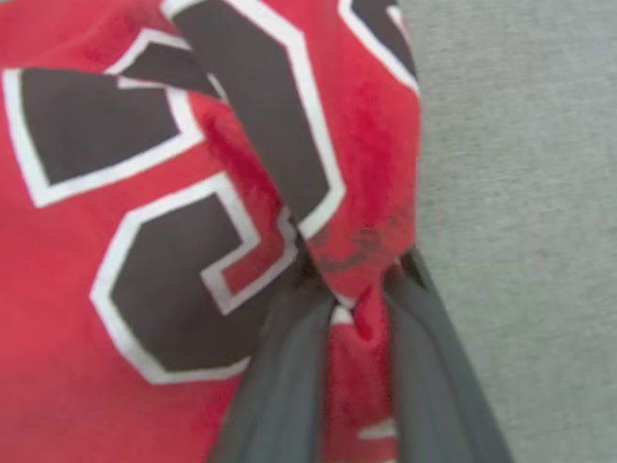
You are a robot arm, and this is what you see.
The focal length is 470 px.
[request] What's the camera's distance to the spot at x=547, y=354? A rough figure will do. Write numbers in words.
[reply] six inches
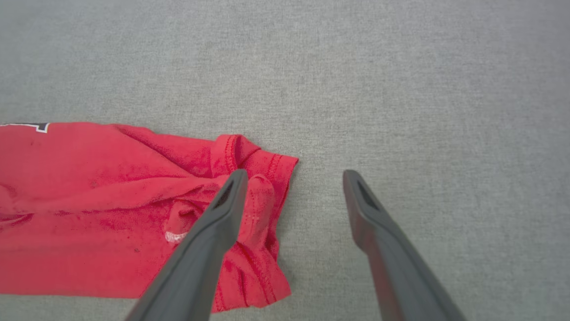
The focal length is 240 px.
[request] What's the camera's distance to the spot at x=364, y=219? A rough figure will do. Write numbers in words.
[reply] three inches
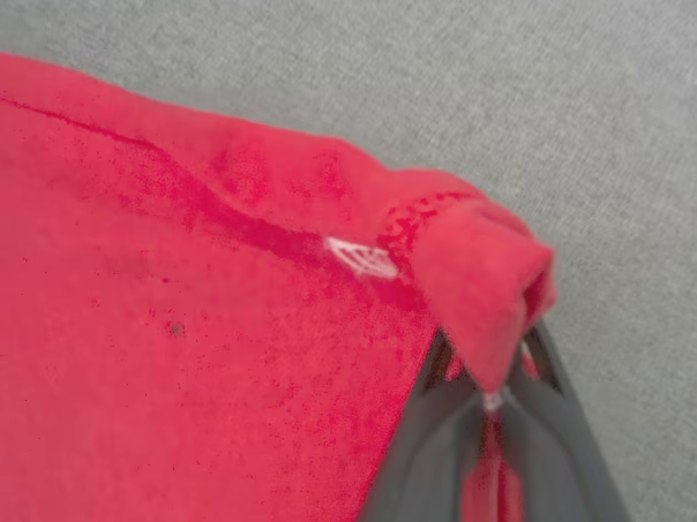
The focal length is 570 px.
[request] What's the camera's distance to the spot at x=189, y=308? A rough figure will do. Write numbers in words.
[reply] seven inches
